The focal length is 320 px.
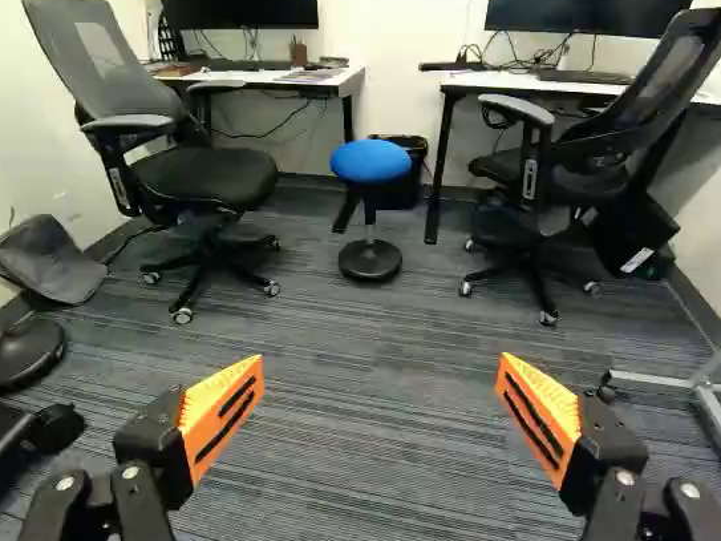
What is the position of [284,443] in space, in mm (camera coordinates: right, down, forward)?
(-237, 538, 953)

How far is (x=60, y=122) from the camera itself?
1505 mm

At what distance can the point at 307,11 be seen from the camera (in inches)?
62.18

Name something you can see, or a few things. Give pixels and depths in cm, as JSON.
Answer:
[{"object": "blue stool", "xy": [369, 161], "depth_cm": 121.2}]

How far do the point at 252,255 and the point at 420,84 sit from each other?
54.09 inches

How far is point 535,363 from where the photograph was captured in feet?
3.793

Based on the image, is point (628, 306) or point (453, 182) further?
point (453, 182)

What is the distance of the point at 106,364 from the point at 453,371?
4.290ft

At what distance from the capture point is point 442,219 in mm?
2016

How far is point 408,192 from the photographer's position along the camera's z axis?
80.25 inches

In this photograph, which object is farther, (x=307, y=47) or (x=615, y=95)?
(x=307, y=47)

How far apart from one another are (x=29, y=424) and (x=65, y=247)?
975mm

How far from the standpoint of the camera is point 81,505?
0.313ft

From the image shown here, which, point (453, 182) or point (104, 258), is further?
point (453, 182)

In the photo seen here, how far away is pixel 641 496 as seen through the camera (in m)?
0.087

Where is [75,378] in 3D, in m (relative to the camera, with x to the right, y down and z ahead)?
(-1.045, 0.394, 1.145)

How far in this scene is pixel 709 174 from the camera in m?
1.352

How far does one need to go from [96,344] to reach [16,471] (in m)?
0.483
